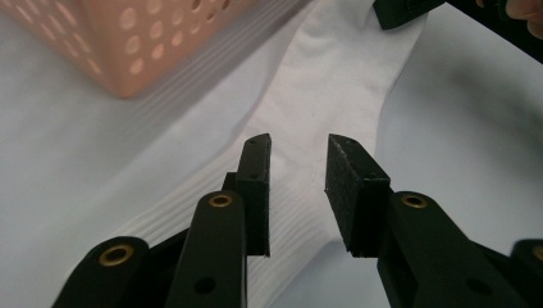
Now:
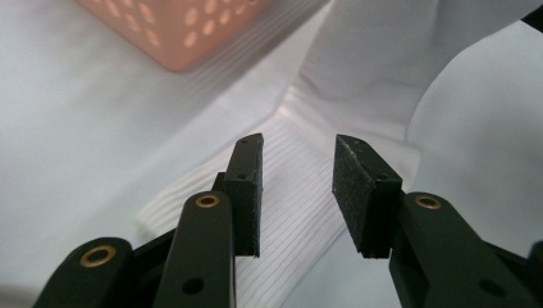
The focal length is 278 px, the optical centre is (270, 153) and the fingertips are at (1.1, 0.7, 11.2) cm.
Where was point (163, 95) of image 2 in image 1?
[111, 124]
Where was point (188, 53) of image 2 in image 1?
[138, 79]
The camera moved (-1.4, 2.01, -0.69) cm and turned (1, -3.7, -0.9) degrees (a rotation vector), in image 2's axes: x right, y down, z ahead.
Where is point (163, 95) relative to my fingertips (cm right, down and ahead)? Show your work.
Match in image 1: (111, 124)
Lens distortion: small
Without the rotation = (111, 124) rotated by (-1, 3.7, 0.9) degrees = (135, 128)
Shift in y = 128 − 95 = 33 px
Pixels from centre = 128 − 153 = -25 px
Depth = (focal length × move down − pixels from centre × move ahead) / shift = (278 × 2.01 − (-25) × (-0.69)) / 33 = (558.78 − 17.25) / 33 = 541.53 / 33 = 16.4 cm
Right of the camera = (x − centre x) × depth / focal length = (163 − 270) × 16.4 / 278 = -6.3 cm
Down from the camera = (y − centre y) × depth / focal length = (95 − 153) × 16.4 / 278 = -3.4 cm
From the fingertips = (right, down, depth) − fingertips = (-6.3, -3.4, 16.4) − (1.1, 0.7, 11.2) = (-7.4, -4.1, 5.2) cm
Would closing now pinch that exact spot? no
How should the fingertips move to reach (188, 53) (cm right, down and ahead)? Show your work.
Match in image 1: (138, 79)
Lens distortion: small
Without the rotation = (138, 79) rotated by (-1, 3.7, 0.9) degrees = (161, 84)
Shift in y = 84 − 53 = 31 px
Pixels from centre = 84 − 153 = -69 px
Depth = (focal length × move down − pixels from centre × move ahead) / shift = (278 × 2.01 − (-69) × (-0.69)) / 31 = (558.78 − 47.61) / 31 = 511.17 / 31 = 16.5 cm
Right of the camera = (x − centre x) × depth / focal length = (188 − 270) × 16.5 / 278 = -4.9 cm
Down from the camera = (y − centre y) × depth / focal length = (53 − 153) × 16.5 / 278 = -5.9 cm
From the fingertips = (right, down, depth) − fingertips = (-4.9, -5.9, 16.5) − (1.1, 0.7, 11.2) = (-6.0, -6.6, 5.3) cm
Would closing now pinch that exact spot? no
